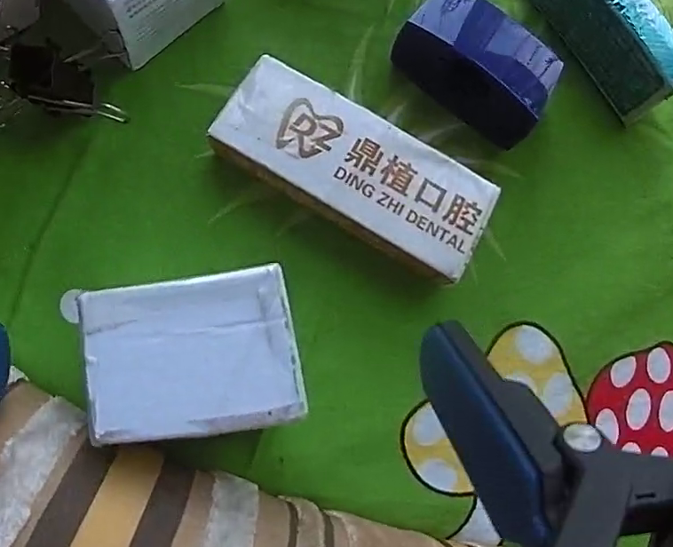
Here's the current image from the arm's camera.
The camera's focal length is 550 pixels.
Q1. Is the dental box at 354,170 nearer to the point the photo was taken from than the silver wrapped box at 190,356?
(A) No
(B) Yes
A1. A

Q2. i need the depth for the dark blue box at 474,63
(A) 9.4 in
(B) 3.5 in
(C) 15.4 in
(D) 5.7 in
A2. D

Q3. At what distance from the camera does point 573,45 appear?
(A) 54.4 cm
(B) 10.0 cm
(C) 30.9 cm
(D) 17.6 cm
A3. D

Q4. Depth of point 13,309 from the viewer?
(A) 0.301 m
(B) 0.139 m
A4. B

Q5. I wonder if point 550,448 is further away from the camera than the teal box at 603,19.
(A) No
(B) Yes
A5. A

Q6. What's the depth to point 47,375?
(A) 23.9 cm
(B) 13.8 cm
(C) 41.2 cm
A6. B

